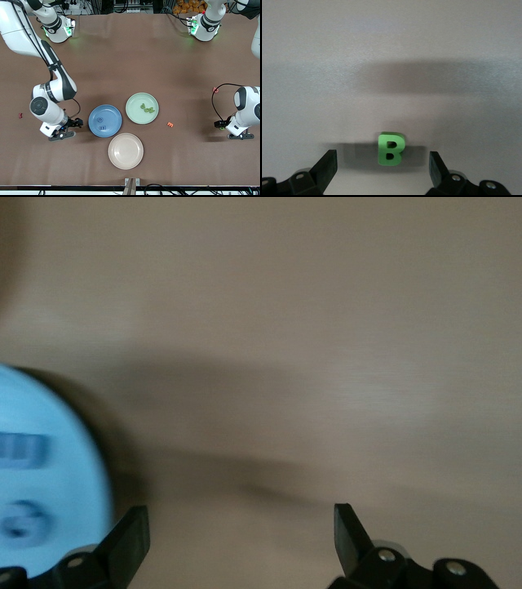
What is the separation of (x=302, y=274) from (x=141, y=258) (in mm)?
111

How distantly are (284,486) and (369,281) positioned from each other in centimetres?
15.1

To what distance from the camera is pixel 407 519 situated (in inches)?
8.61

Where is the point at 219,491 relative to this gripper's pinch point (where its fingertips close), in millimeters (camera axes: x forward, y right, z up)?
(56, -19, -8)

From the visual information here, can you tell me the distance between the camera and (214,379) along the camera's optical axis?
0.217 m

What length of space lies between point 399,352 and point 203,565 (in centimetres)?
20.2

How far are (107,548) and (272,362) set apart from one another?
5.61 inches

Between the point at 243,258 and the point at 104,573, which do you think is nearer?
the point at 104,573

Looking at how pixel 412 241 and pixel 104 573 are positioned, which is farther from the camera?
pixel 412 241

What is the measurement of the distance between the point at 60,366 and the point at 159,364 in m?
0.070

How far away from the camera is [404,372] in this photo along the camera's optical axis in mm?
214

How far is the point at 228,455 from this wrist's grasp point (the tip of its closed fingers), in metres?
0.059

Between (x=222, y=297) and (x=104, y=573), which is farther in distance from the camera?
(x=222, y=297)

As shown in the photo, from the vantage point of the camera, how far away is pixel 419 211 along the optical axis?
0.688ft

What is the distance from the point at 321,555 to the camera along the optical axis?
22.1cm

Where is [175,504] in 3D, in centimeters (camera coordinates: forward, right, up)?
(22.1, -6.1, -7.7)

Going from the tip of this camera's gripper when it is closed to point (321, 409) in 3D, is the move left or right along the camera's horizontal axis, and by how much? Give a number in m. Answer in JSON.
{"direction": "right", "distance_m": 0.051}

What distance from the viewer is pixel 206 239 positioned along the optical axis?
0.213 metres

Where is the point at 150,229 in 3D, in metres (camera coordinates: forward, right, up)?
(0.213, -0.076, 0.112)

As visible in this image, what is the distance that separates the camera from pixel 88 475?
0.211m

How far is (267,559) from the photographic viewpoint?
222 millimetres

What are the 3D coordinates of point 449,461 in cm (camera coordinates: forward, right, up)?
(21.6, 12.9, -4.6)

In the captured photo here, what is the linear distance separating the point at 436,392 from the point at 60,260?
0.898 feet

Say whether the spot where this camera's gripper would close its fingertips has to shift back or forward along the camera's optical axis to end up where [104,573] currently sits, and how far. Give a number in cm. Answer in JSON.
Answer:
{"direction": "back", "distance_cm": 6.6}

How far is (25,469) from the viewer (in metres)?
0.213
